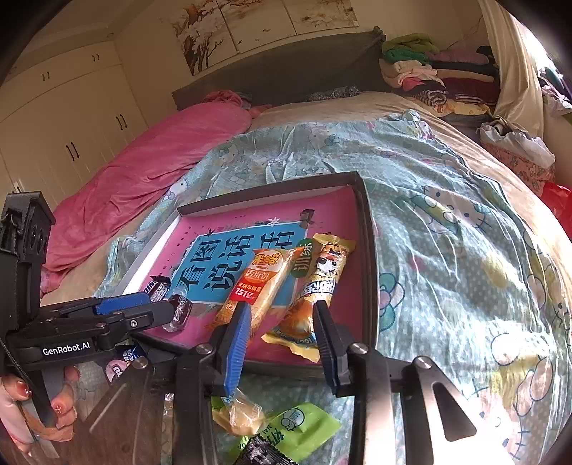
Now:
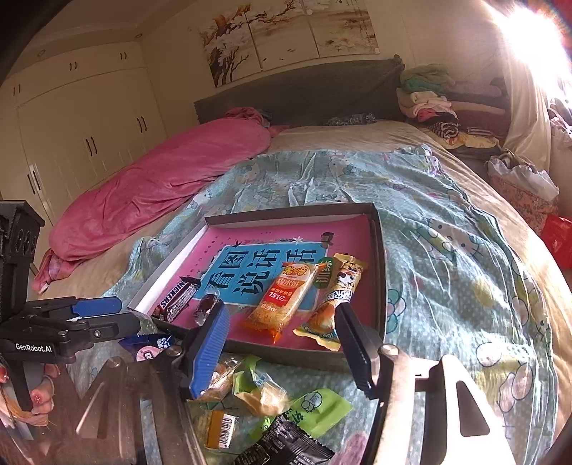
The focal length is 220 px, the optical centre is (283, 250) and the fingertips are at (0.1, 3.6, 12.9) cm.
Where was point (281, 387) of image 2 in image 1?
[255, 403]
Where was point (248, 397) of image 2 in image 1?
[217, 416]
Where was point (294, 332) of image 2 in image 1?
[263, 338]
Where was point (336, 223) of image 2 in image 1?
[317, 198]
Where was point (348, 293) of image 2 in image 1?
[330, 284]
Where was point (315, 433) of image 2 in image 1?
[298, 455]
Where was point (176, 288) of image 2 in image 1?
[145, 289]
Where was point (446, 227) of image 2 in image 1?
[445, 194]
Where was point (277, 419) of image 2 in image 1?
[251, 442]
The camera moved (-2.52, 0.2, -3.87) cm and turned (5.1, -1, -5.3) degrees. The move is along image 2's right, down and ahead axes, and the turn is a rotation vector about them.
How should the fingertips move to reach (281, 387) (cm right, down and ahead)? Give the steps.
In image 1: (255, 403)
Lens distortion: too large to triangulate
Estimated depth ~ 15.0 cm
Right of the camera ~ -0.2 cm
Down from the camera ~ 10.9 cm
Offset = (right, down, depth) - fingertips = (-0.2, 10.9, 15.0) - (0.1, 3.6, 12.9) = (-0.3, 7.3, 2.1) cm
Between the fingers? no
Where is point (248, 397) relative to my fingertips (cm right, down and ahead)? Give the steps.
In image 1: (217, 416)
Lens distortion: too large to triangulate
Estimated depth ~ 13.9 cm
Right of the camera ~ -2.7 cm
Down from the camera ~ 11.2 cm
Offset = (right, down, depth) - fingertips = (-2.7, 11.2, 13.9) - (0.1, 3.6, 12.9) = (-2.8, 7.6, 1.0) cm
Between the fingers? no
